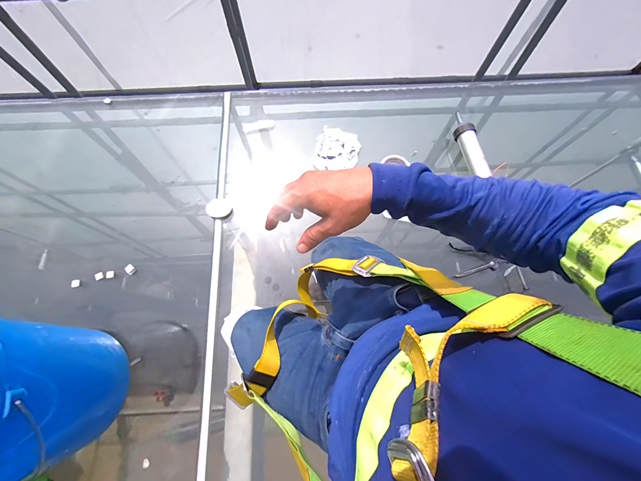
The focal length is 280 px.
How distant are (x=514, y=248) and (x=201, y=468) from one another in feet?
2.667

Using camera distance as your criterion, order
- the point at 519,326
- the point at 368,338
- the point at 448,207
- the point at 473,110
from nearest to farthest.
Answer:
the point at 519,326 < the point at 448,207 < the point at 368,338 < the point at 473,110

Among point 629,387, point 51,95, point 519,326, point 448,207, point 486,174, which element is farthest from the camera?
point 51,95

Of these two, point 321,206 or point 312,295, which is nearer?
point 321,206

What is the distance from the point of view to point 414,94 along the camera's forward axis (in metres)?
2.465

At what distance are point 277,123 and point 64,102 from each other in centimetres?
149.1

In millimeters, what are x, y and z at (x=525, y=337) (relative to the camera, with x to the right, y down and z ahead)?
(173, 82, 235)

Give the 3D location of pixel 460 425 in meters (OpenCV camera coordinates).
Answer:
(0.115, 0.153, 0.230)

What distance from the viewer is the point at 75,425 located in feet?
1.993

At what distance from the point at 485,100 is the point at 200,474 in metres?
2.795

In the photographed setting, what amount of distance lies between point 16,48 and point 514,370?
8.966 ft

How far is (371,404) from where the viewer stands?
1.616 feet

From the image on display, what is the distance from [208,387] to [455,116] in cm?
255.0

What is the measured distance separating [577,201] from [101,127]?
272.8cm

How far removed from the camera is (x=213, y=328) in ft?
2.522

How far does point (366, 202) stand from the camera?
0.969ft

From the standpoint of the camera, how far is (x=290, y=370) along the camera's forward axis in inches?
20.17

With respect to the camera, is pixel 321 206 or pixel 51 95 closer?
pixel 321 206

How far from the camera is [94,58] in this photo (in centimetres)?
206.6

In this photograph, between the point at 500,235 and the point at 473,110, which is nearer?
the point at 500,235

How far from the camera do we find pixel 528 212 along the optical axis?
0.291m

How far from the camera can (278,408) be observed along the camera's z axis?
50.3 centimetres

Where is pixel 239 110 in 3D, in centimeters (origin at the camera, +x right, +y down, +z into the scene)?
(-64.6, -102.7, 219.4)
